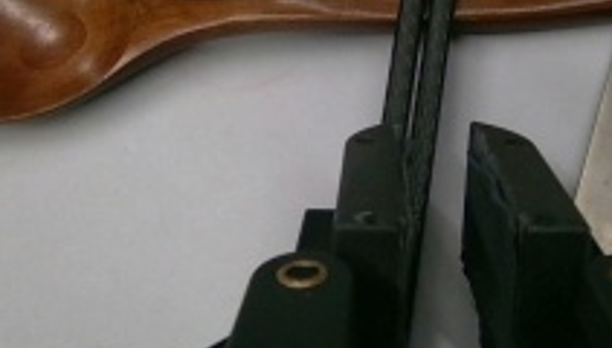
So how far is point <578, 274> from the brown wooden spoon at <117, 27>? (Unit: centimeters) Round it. 11 cm.
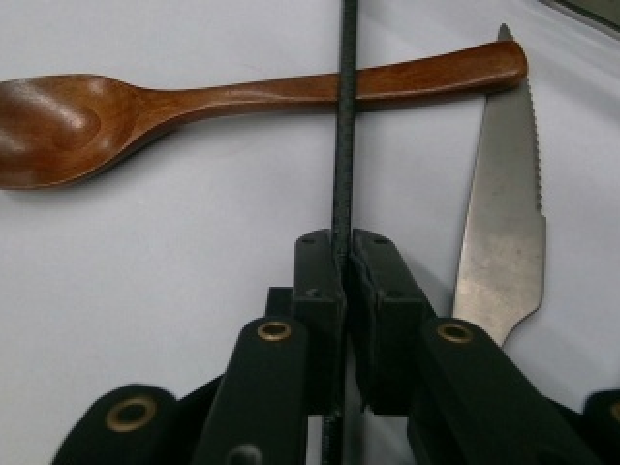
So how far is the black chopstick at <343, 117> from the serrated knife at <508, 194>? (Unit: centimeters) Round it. 5 cm.
